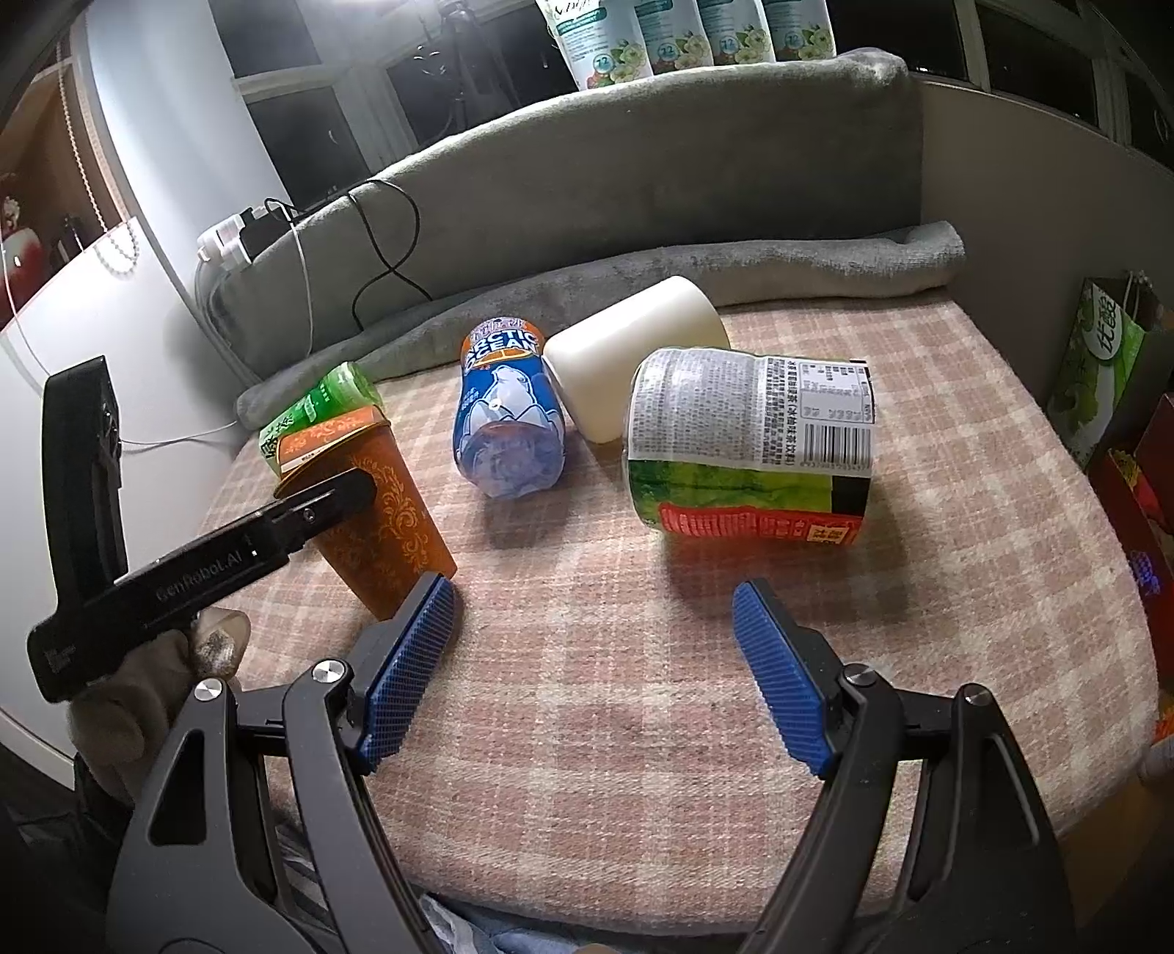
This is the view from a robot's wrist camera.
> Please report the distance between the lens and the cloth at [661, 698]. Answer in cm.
16 centimetres
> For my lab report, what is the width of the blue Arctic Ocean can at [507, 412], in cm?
6 centimetres
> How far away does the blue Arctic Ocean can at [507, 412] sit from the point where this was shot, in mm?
226 millimetres
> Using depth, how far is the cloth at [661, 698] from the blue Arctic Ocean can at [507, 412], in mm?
153 millimetres
